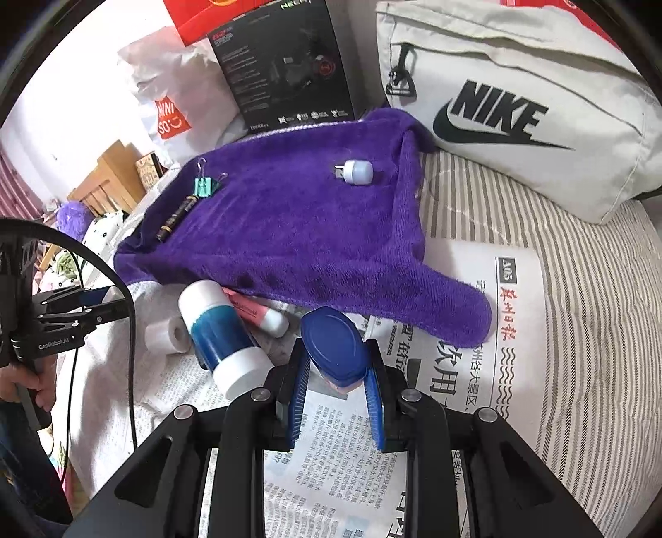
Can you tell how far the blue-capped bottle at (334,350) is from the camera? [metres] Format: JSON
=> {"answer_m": 0.099}
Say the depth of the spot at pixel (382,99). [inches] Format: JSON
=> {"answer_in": 14.2}
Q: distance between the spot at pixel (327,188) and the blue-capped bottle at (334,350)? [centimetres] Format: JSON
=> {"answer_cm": 18.1}
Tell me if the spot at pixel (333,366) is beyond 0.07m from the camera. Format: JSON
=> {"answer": true}
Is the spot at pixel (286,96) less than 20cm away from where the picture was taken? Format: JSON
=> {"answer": false}
